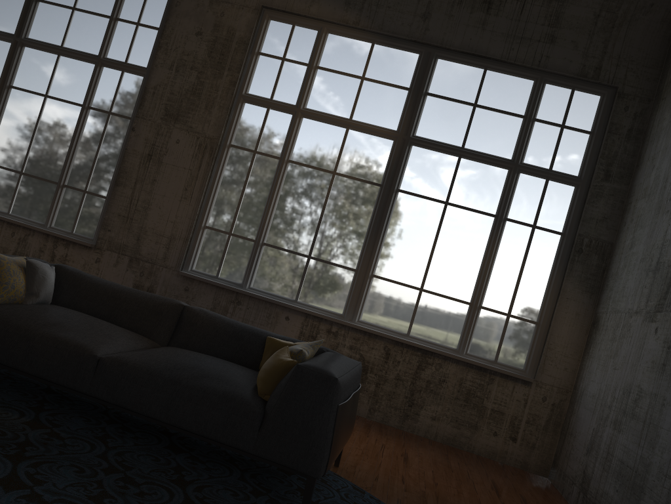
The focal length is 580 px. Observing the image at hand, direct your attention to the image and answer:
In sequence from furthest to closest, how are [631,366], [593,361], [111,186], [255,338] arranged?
[111,186] > [593,361] > [631,366] > [255,338]

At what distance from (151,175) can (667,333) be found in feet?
18.8

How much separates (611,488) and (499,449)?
1789 mm

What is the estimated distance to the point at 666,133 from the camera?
18.7 feet

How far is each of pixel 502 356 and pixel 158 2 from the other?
19.8 feet

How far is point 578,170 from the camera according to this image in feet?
21.4

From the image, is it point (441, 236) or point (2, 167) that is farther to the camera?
point (2, 167)

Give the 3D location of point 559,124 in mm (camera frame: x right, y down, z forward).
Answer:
(2533, -1655, 6575)

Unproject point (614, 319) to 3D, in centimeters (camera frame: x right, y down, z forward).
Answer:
(271, 47, 563)

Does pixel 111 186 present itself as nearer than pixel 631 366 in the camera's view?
No

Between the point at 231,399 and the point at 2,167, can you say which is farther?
the point at 2,167

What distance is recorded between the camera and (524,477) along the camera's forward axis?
595 centimetres

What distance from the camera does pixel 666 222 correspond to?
16.6 ft

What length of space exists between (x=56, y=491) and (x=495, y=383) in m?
4.79

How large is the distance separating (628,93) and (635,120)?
0.31m

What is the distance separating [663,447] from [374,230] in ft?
12.1

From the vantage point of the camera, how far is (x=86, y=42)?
7.43 m

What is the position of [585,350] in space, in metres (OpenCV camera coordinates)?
(2.69, 0.86, 6.25)

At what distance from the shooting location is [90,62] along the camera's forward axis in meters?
7.40

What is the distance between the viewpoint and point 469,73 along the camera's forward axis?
6.76m

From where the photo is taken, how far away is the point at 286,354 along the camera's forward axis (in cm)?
358

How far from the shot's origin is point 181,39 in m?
7.18

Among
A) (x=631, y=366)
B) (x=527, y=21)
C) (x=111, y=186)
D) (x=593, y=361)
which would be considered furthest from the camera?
(x=111, y=186)
